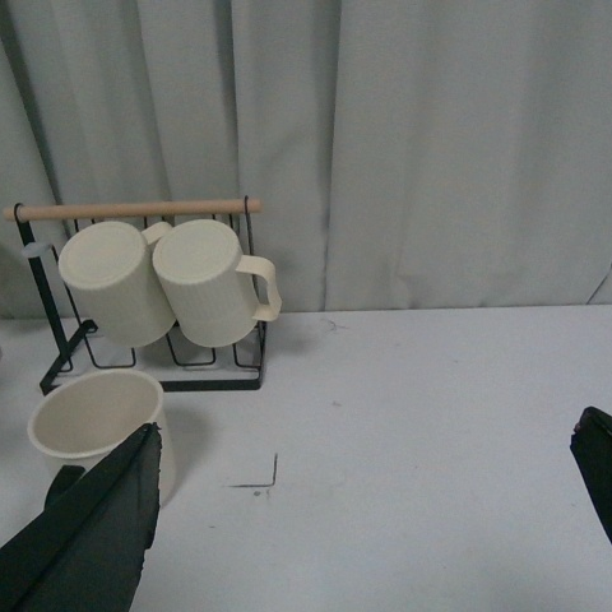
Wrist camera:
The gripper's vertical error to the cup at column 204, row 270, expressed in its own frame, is 10.9cm down.
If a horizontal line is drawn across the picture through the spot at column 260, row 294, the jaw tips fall below it.
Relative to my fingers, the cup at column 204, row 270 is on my left.
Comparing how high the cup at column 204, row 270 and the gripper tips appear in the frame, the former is higher.
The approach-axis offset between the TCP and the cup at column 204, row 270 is 30.1cm.
